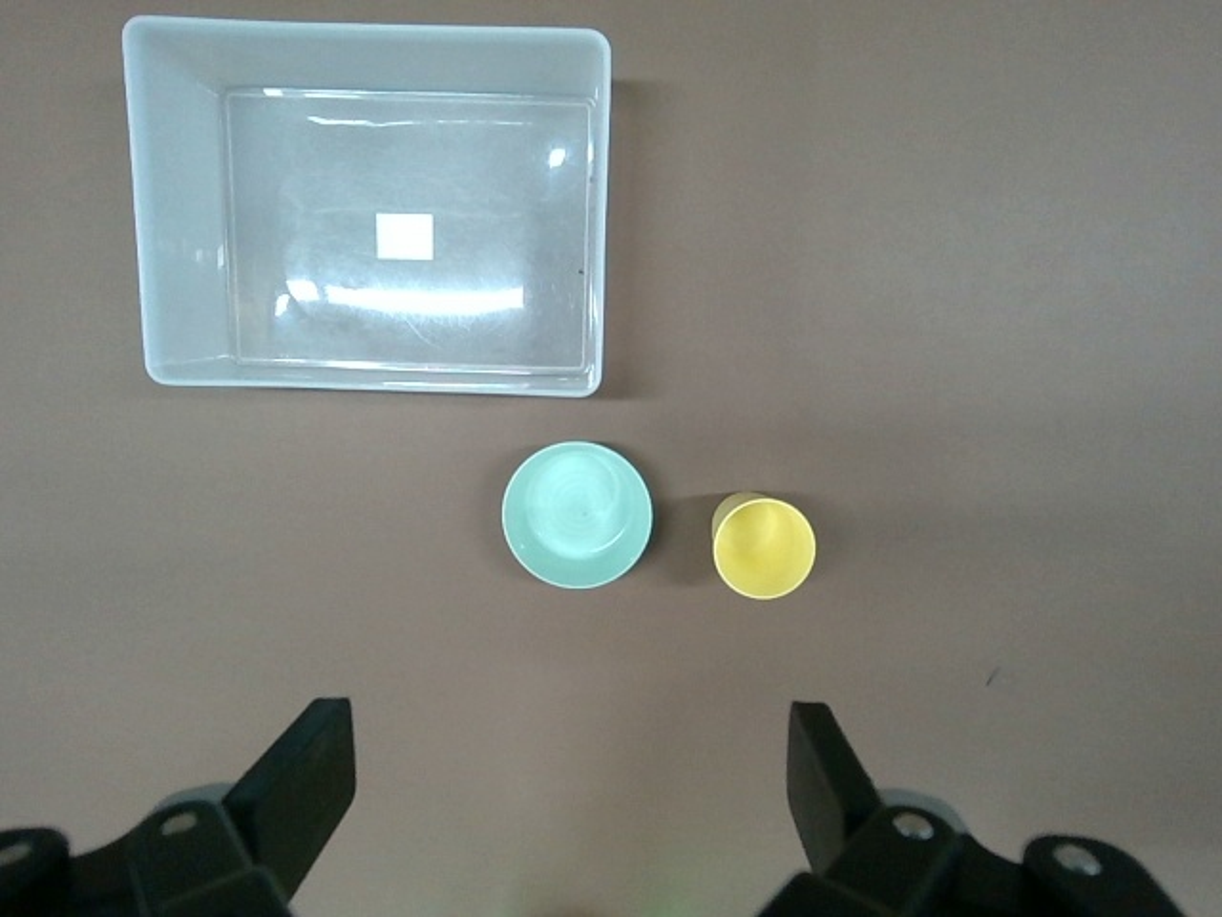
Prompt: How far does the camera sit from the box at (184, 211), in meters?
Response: approximately 0.541 meters

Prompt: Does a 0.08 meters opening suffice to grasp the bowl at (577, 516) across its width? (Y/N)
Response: N

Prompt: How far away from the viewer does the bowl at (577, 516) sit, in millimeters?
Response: approximately 630 millimeters

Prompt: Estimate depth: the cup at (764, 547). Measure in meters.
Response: approximately 0.606 meters

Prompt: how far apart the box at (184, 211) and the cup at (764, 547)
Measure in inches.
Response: approximately 20.2 inches

